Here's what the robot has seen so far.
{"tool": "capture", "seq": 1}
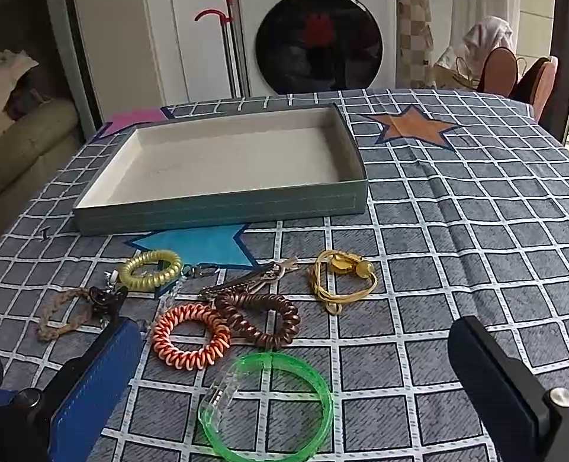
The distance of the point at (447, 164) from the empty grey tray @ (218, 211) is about 26.3 cm.
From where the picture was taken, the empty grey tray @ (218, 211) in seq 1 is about 32.3 cm away.
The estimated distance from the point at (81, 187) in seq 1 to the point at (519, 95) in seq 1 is 104.0 cm.
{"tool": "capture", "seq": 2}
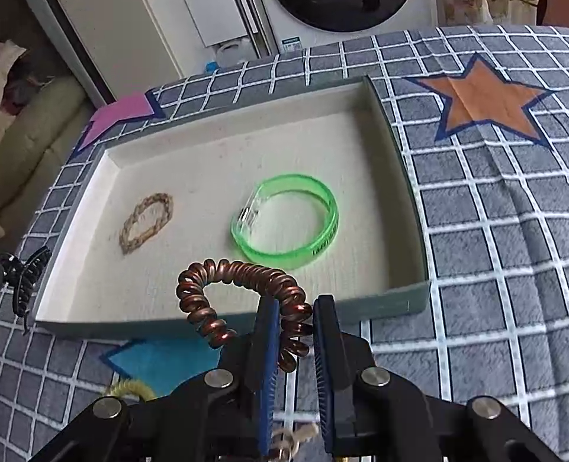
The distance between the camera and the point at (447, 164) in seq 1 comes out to 38.8 cm.
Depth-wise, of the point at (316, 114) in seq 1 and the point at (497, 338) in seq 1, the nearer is the point at (497, 338) in seq 1.
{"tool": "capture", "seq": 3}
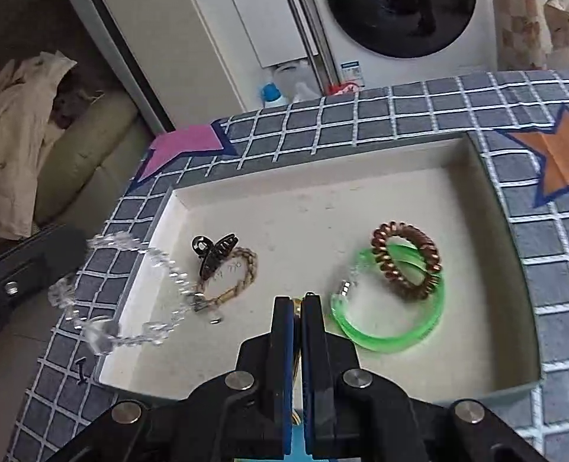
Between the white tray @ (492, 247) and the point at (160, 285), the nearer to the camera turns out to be the white tray @ (492, 247).
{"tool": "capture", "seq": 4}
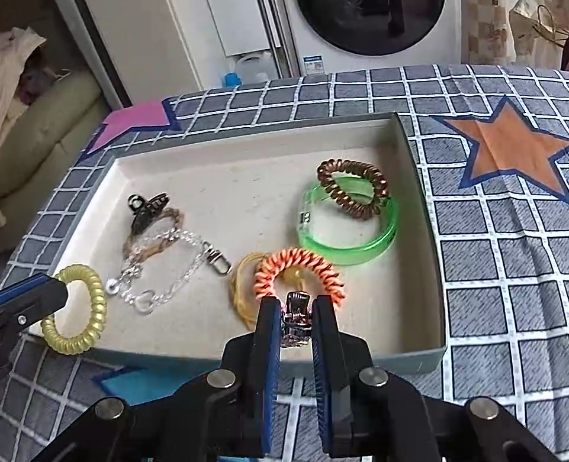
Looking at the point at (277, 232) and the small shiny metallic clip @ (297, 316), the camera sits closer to the small shiny metallic clip @ (297, 316).
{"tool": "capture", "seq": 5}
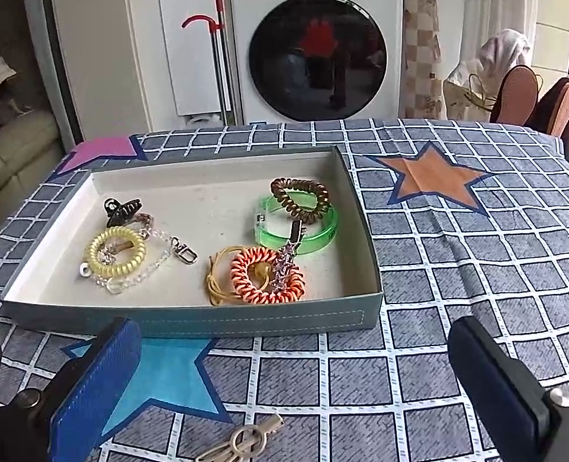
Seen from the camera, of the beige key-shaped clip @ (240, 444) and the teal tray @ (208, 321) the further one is the teal tray.
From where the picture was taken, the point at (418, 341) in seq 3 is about 20.3 cm away.
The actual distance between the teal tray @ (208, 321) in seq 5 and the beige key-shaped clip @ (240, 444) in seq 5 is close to 8.0 cm.
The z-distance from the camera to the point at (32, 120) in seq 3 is 88.5 cm.
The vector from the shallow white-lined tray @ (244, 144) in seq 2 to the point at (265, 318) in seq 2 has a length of 25.7 cm.
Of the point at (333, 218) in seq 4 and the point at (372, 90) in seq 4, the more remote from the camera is the point at (372, 90) in seq 4.
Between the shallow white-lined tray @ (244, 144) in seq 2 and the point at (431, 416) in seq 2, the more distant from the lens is the shallow white-lined tray @ (244, 144) in seq 2.
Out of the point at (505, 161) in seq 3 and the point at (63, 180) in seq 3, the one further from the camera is the point at (63, 180) in seq 3.
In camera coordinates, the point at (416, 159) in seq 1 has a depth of 39.9 cm.
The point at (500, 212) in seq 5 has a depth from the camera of 32.2 cm.
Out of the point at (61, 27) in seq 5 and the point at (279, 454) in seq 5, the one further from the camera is the point at (61, 27) in seq 5.
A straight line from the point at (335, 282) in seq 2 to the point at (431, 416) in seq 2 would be 16.2 cm long.
